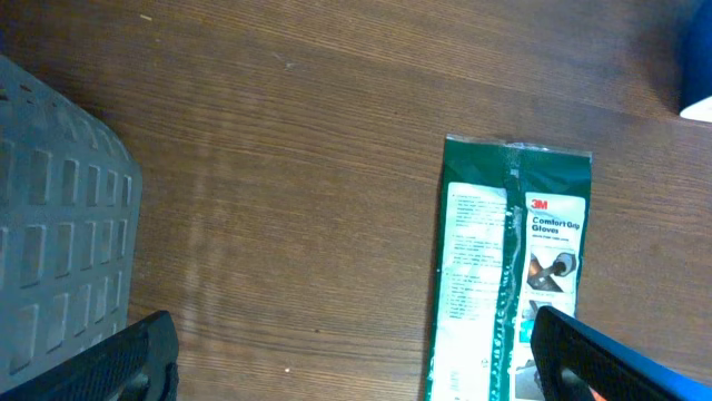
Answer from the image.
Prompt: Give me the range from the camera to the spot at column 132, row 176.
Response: 286 mm

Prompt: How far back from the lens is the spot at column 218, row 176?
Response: 312 mm

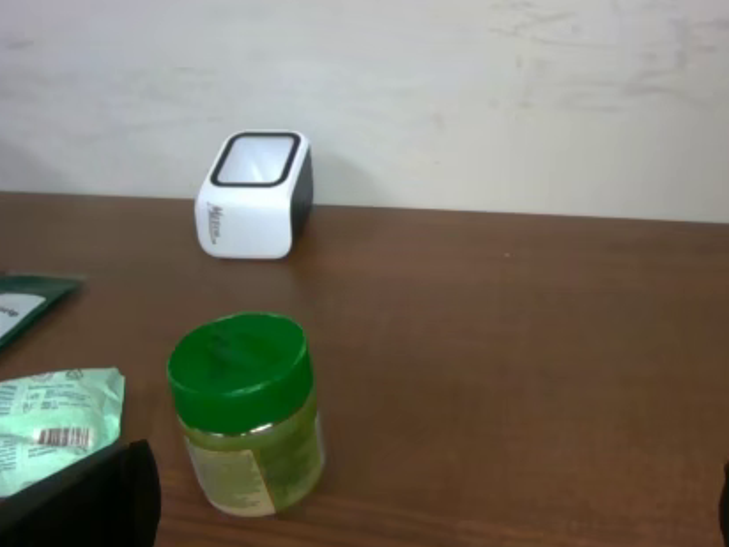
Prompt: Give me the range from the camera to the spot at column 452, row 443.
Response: 331 mm

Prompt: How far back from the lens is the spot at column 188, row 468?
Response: 335 mm

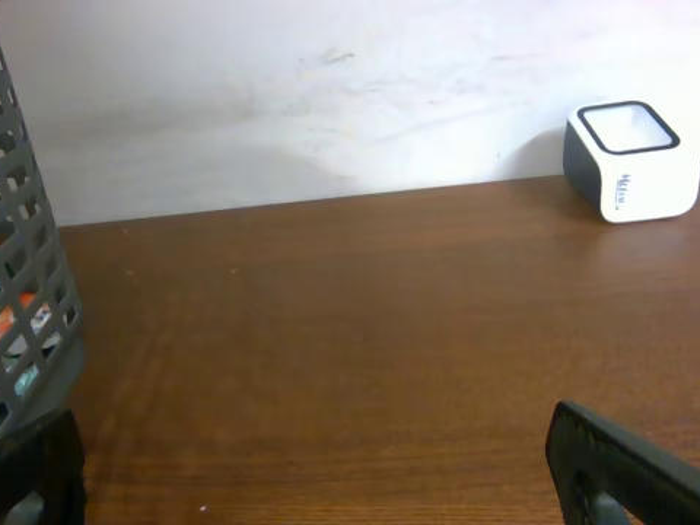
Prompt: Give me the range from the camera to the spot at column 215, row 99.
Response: 583 mm

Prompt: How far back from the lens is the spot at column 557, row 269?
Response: 434 mm

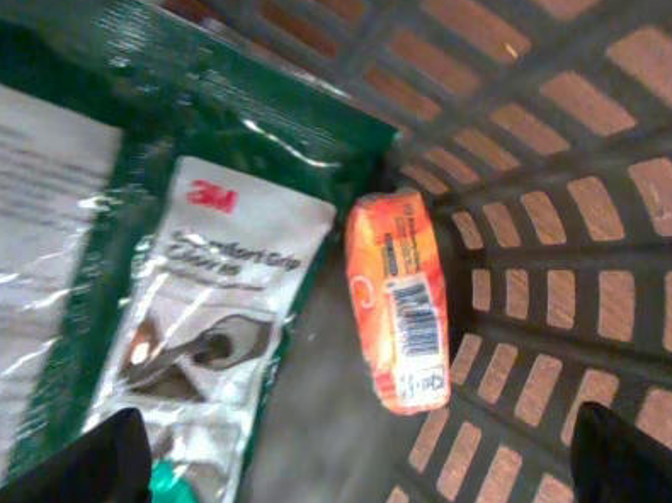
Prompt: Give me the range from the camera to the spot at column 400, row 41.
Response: 137 mm

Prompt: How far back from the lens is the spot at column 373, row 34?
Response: 140 mm

